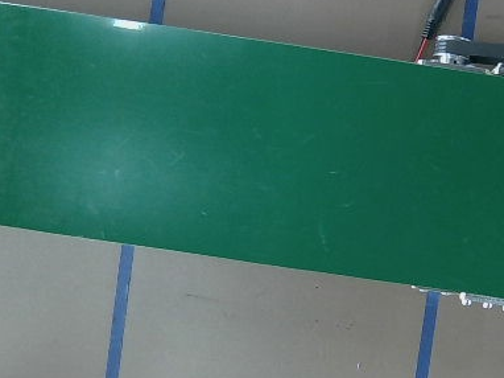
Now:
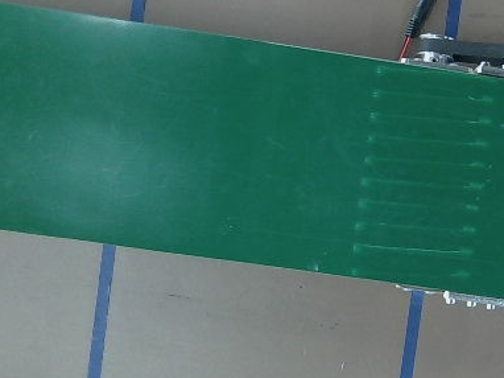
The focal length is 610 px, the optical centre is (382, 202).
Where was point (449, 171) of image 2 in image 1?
[465, 172]
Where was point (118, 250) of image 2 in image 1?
[136, 250]
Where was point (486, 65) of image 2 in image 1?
[503, 66]
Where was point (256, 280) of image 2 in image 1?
[272, 281]
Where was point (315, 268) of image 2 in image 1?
[332, 269]
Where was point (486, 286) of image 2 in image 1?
[502, 287]
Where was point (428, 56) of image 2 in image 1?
[445, 57]
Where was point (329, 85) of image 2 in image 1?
[346, 86]
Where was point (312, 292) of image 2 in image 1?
[327, 293]
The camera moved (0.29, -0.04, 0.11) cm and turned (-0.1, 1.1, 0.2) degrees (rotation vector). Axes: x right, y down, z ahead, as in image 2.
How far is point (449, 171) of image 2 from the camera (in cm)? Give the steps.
In image 1: (465, 172)
Lens distortion: small
Corrected for the turn = (465, 172) rotated by (0.1, -1.1, -0.2) degrees = (453, 171)
Shift in x = 453 − 449 = 4 px, too small to triangulate
Depth by eye ≈ 41.4 cm
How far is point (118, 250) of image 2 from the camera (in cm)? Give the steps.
In image 1: (136, 250)
Lens distortion: small
Corrected for the turn = (136, 250) rotated by (0.1, -1.1, -0.2) degrees = (122, 250)
Shift in x = 122 − 118 = 4 px, too small to triangulate
Depth by eye ≈ 47.6 cm
